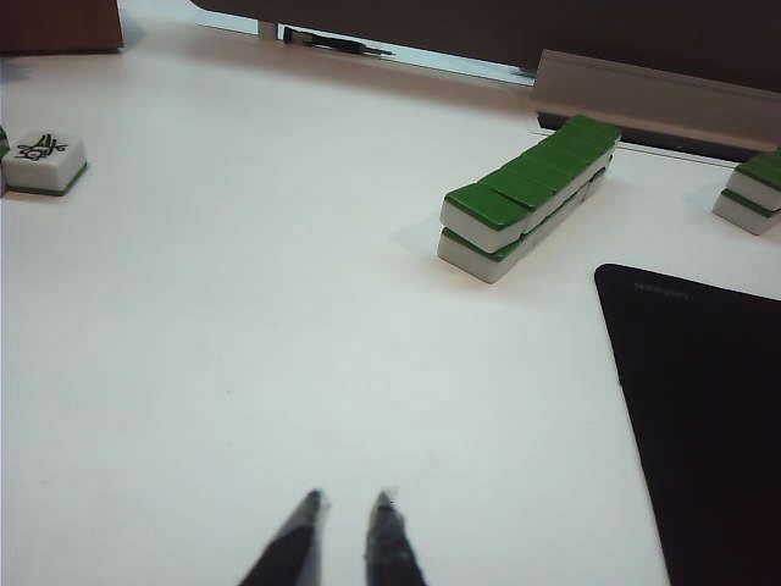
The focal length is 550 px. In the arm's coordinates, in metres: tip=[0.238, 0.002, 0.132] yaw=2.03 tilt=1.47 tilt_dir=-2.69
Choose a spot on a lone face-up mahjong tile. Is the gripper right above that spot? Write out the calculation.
Lone face-up mahjong tile: pixel (45, 160)
Going straight down, the gripper lands: below the picture
Offset right in the picture ≈ -0.205 m
Offset up in the picture ≈ 0.269 m
Picture right, in the arm's axes = (cos(yaw), sin(yaw)) = (cos(2.03), sin(2.03)) = (-0.443, 0.896)
Picture up, in the arm's axes = (-sin(yaw), cos(yaw)) = (-0.896, -0.443)
Move = offset right × picture right + offset up × picture up = -0.205 × (-0.443, 0.896) + 0.269 × (-0.896, -0.443) = (-0.150, -0.303) m
Target = tip + move = (0.238, 0.002) + (-0.150, -0.303) = (0.088, -0.301) m
Distance to move = √((-0.150)² + (-0.303)²) = 0.338 m
Lined up (within 0.02 m)? 0.338 ≥ 0.02, so no
